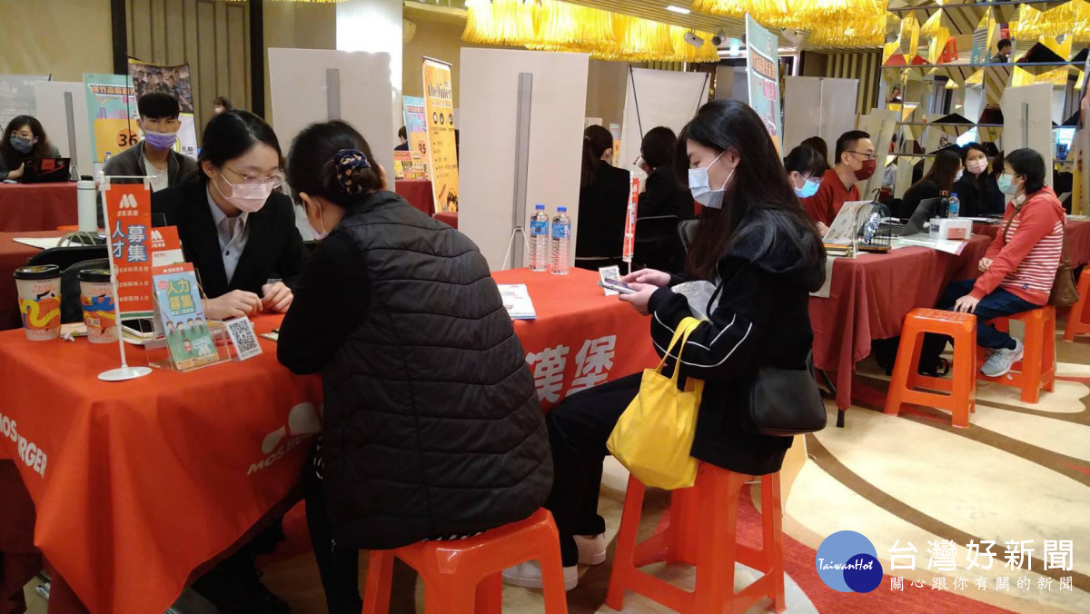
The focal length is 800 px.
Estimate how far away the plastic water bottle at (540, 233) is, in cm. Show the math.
Endpoints: (539, 204), (538, 271)
Actual span ≈ 25.4 cm
Apparent span = √((539 − 538)² + (271 − 204)²) = 67 px
Depth = focal length × actual span / apparent span = 800 × 25.4 / 67 = 303.3 cm
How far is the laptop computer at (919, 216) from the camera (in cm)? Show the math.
Endpoints: (900, 234), (942, 198)
Actual span ≈ 33.3 cm
Apparent span = √((942 − 900)² + (234 − 198)²) = 55 px
Depth = focal length × actual span / apparent span = 800 × 33.3 / 55 = 484.4 cm
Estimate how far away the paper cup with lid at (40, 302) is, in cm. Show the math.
Endpoints: (37, 265), (38, 340)
Actual span ≈ 16.7 cm
Apparent span = √((38 − 37)² + (340 − 265)²) = 75 px
Depth = focal length × actual span / apparent span = 800 × 16.7 / 75 = 178.1 cm
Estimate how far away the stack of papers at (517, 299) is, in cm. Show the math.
Endpoints: (497, 284), (536, 317)
Actual span ≈ 15.5 cm
Apparent span = √((536 − 497)² + (317 − 284)²) = 51 px
Depth = focal length × actual span / apparent span = 800 × 15.5 / 51 = 243.1 cm
